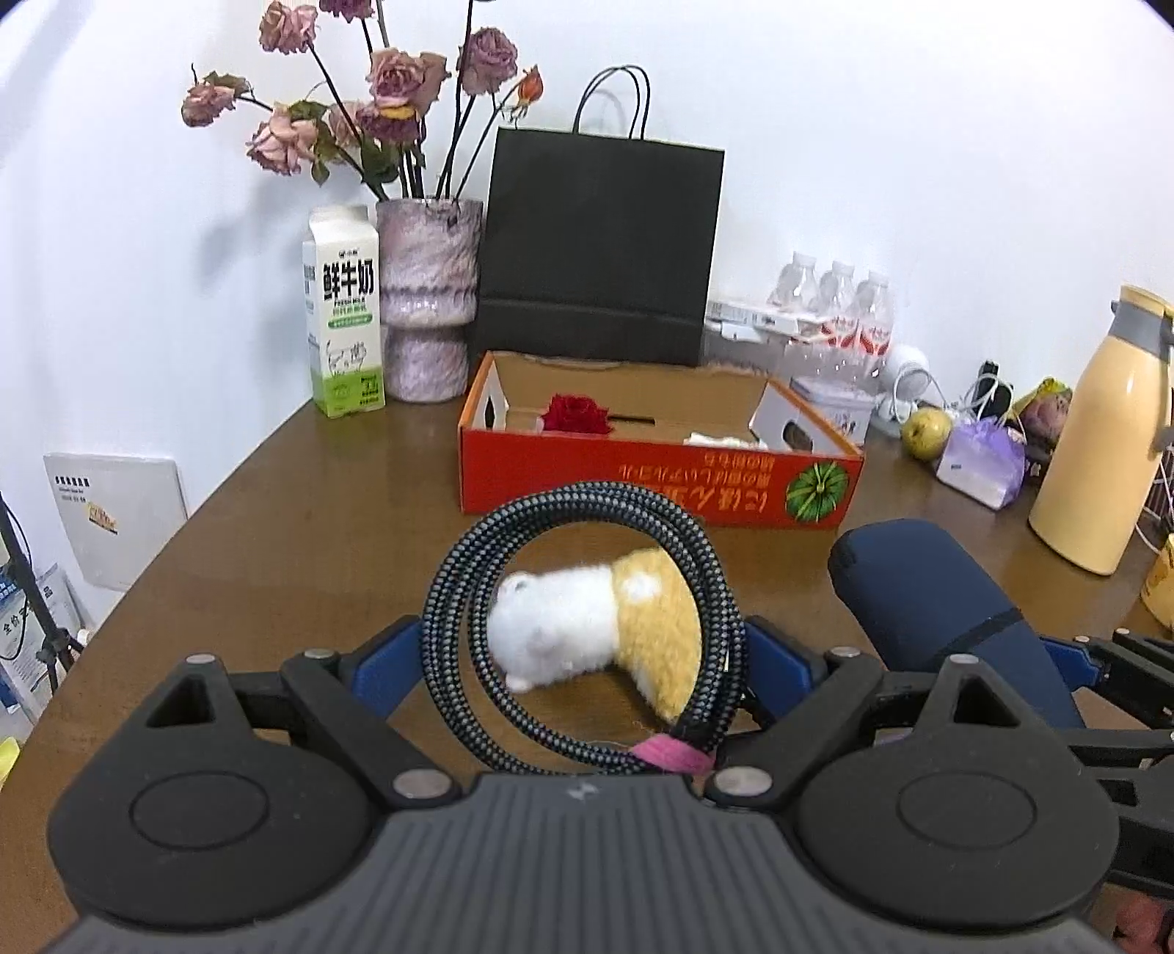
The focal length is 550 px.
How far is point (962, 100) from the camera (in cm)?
52.0
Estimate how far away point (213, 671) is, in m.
0.08
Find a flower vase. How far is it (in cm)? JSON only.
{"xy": [430, 294], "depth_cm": 54.7}
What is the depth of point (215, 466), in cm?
75.7
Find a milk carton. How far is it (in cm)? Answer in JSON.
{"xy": [343, 323], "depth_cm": 52.4}
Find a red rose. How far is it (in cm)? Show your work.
Position in the image: (577, 415)
Edges: (543, 412), (608, 416)
Span in the image = √((608 - 543)² + (416 - 412)²) = 65 px
True span ≈ 5.3 cm
Distance from the camera = focal length × true span / span in the image = 550 × 5.3 / 65 = 44.8 cm
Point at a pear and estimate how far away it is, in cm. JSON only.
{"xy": [927, 434], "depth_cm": 59.2}
